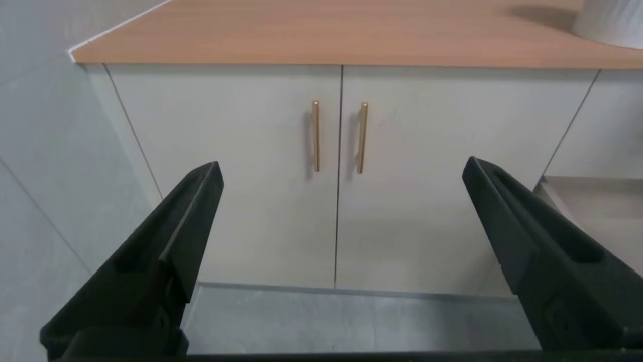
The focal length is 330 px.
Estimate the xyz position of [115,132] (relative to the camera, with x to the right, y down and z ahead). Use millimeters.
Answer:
(-409, -110, 651)

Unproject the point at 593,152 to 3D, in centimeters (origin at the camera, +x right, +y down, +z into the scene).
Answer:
(52.3, -6.5, 60.7)

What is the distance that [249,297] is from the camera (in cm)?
106.4

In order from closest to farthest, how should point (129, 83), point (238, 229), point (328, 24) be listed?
point (129, 83)
point (328, 24)
point (238, 229)

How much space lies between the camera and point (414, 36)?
0.612 metres

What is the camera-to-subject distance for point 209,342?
963 millimetres

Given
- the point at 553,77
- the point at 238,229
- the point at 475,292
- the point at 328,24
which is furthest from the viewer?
the point at 475,292

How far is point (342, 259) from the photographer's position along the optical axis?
2.874 feet

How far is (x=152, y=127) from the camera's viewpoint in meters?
0.637

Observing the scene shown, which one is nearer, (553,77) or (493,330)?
(553,77)

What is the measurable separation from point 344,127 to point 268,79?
158 millimetres

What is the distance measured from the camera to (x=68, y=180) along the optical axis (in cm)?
55.5

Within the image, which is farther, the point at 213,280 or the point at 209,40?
the point at 213,280

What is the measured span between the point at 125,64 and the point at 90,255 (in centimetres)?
35.6

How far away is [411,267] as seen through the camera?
87.5 centimetres

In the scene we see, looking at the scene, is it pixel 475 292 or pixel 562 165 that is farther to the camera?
pixel 475 292

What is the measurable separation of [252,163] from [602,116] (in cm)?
64.8

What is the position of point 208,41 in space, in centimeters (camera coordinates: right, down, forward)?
(-19.7, -25.9, 58.0)

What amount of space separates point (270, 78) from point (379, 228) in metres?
0.429

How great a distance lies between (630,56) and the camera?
49.4 centimetres

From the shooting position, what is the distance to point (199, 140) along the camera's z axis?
2.125ft

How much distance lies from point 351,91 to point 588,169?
0.502 m

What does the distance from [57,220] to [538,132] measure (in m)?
0.845
